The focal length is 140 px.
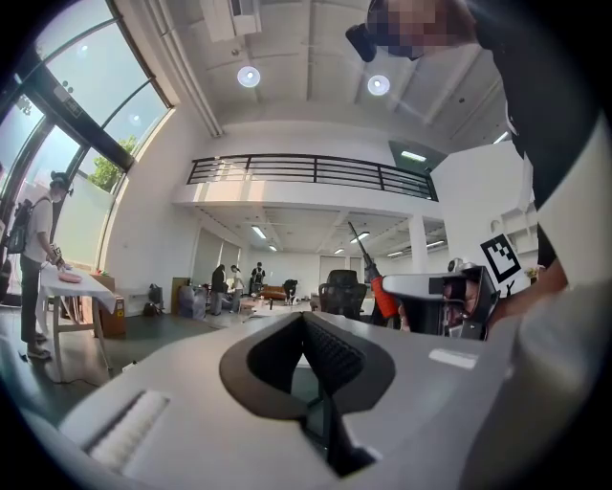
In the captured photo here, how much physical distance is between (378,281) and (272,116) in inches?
193.73

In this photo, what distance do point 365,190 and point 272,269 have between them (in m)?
5.58

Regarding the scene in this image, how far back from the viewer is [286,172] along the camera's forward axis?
10.059ft

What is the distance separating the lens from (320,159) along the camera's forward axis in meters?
3.10

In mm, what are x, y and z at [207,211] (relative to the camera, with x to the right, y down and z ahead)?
(-2774, -911, 3685)

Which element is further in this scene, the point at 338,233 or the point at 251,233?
the point at 251,233

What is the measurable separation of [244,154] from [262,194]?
1.44m

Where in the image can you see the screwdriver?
(383, 294)

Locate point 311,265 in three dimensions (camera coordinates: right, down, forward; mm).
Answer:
(406, 1130, 6951)

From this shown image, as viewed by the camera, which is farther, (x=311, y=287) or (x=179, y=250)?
(x=311, y=287)

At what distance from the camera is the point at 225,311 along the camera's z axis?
4301mm

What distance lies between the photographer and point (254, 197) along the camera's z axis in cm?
265.3

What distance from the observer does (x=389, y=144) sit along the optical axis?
3739mm

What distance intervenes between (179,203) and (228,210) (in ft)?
4.07

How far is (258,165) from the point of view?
3103mm

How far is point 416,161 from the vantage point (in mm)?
4283

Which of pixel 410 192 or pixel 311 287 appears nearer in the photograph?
pixel 410 192

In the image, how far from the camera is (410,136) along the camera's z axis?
3.24 metres
